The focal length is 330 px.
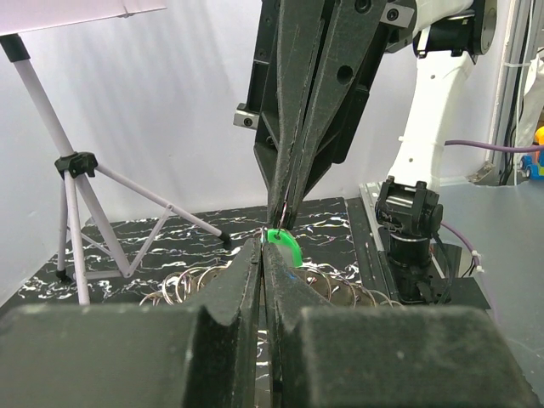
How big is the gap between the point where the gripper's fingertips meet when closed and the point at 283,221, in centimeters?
1.7

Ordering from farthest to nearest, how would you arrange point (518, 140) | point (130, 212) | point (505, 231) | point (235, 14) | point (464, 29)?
point (130, 212) > point (518, 140) > point (235, 14) > point (505, 231) > point (464, 29)

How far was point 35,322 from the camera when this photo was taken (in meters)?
0.033

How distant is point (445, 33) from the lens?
0.438 metres

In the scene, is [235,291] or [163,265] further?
[163,265]

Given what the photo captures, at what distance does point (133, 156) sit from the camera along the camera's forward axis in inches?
32.17

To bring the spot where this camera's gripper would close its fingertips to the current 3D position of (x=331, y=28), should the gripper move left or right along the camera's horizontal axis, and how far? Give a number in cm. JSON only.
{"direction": "right", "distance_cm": 3.2}

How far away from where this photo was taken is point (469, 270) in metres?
0.519

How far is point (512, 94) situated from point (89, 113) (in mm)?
904

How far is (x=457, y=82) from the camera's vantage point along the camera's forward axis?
0.445m

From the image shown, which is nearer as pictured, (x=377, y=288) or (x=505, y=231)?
(x=377, y=288)

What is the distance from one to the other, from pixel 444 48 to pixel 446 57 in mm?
13

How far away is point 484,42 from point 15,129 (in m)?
0.904

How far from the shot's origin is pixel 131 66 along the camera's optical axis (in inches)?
27.62

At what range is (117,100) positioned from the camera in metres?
0.744

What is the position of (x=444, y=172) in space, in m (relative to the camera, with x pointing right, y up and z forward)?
(0.418, 0.079, 0.775)

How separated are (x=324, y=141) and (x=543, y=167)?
2.450 ft

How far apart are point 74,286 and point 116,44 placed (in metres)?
0.505

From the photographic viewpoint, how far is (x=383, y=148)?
76.5 cm

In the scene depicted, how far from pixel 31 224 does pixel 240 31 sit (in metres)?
0.634

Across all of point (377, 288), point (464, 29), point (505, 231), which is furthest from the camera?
point (505, 231)

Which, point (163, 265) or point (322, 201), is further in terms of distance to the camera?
point (322, 201)

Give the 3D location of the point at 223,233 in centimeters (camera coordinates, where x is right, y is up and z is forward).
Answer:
(-8.9, -5.6, 70.9)

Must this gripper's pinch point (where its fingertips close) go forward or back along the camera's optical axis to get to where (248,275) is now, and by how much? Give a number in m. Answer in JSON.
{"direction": "back", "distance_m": 0.049}

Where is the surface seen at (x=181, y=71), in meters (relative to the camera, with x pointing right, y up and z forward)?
(-0.178, 0.284, 0.698)

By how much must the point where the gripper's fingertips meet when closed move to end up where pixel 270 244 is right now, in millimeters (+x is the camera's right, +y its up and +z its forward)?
(4, 2, -9)

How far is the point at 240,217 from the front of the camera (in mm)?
798
